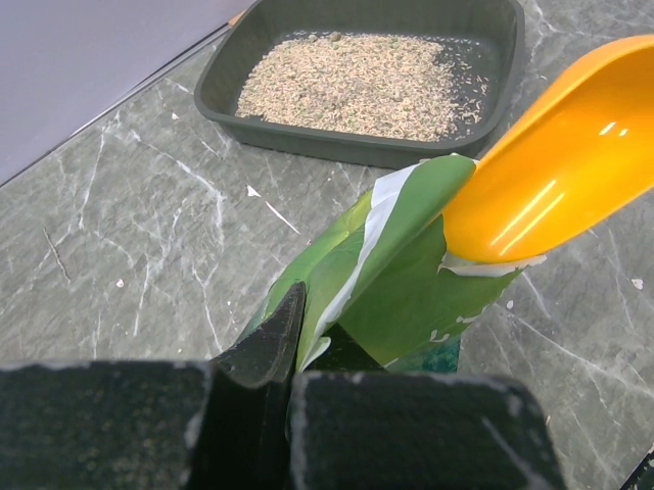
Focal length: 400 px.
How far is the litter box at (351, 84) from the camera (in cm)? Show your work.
Physical size: about 35.5 cm
Edges: (197, 84), (515, 84)
Size in pixels = 515 - 197 = 318 px
Depth = focal length * physical size / size in pixels = 400 * 35.5 / 318 = 44.7 cm
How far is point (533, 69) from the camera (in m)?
0.47
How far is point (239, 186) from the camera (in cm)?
47.3
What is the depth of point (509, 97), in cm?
37.9
